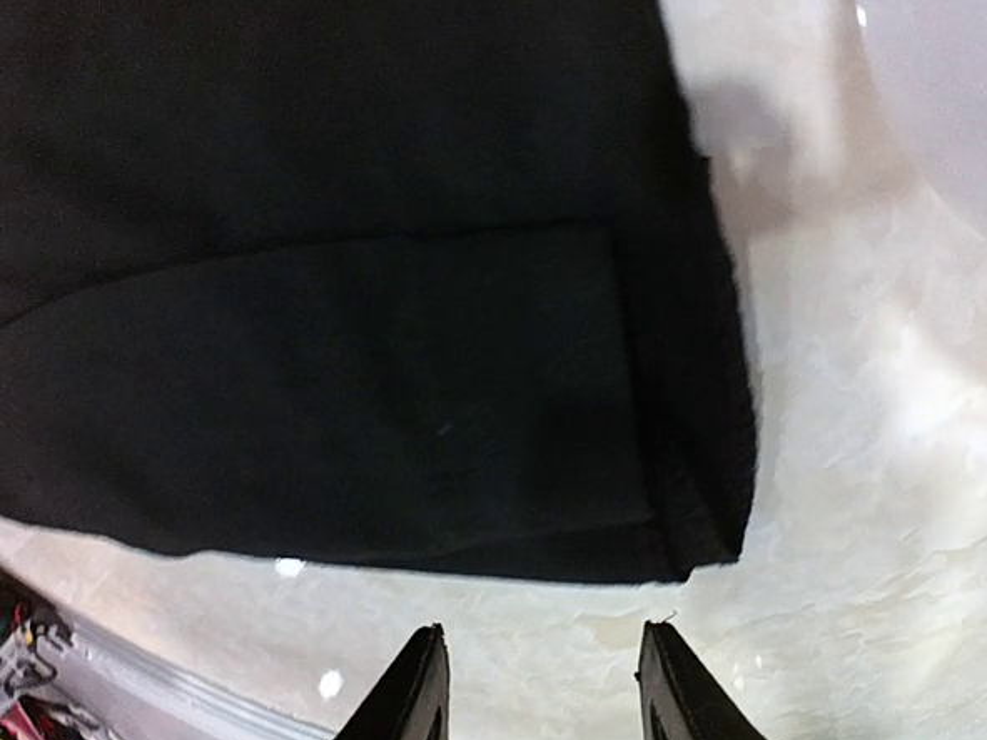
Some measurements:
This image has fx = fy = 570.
Question: Compute the lateral displacement of the black garment @ x=369, y=289 from the center of the fingertips. Reply in plain English.
Answer: Roughly 5.2 centimeters to the left for the black garment @ x=369, y=289.

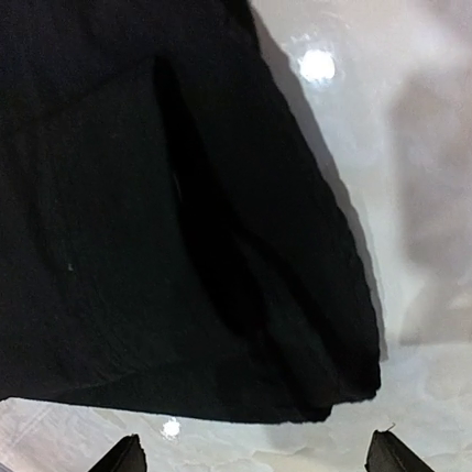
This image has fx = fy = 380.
Question: Compute the lateral displacement of the black garment @ x=68, y=116 from the center of the fingertips. Reply in plain English.
Answer: Roughly 6.4 centimeters to the left for the black garment @ x=68, y=116.

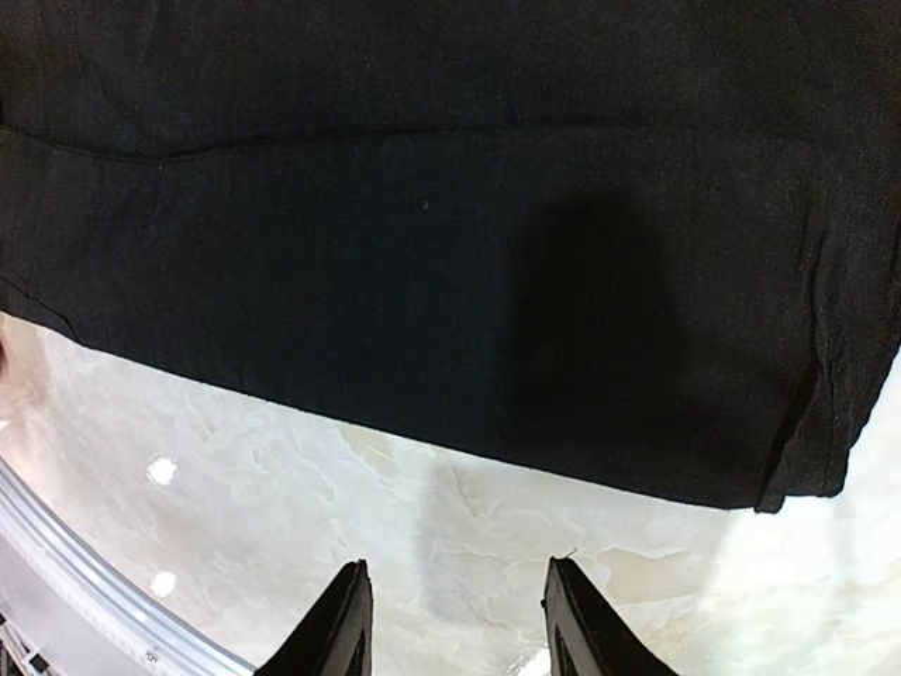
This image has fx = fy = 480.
Question: Compute the lateral displacement of the black garment @ x=577, y=238 from the center of the fingertips. Reply in plain English.
Answer: Roughly 3.1 centimeters to the right for the black garment @ x=577, y=238.

